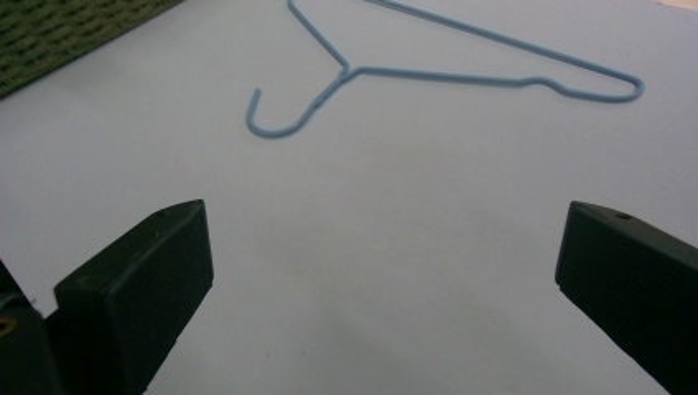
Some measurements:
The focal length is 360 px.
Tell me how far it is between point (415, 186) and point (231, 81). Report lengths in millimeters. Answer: 189
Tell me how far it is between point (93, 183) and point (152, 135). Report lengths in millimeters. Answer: 54
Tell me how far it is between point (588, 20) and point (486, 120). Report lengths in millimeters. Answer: 163
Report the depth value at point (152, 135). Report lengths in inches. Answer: 11.1
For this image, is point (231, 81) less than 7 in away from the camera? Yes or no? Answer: no
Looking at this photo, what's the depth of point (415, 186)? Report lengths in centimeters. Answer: 23.6
